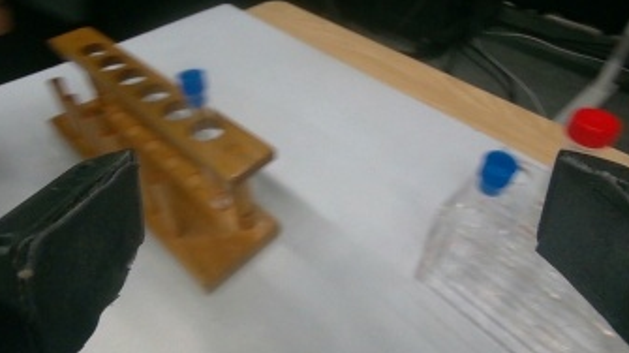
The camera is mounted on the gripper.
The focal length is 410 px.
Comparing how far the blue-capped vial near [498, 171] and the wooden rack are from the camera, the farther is the wooden rack.
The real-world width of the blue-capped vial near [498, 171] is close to twenty-one millimetres.
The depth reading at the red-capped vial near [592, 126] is one hundred ninety-six millimetres.
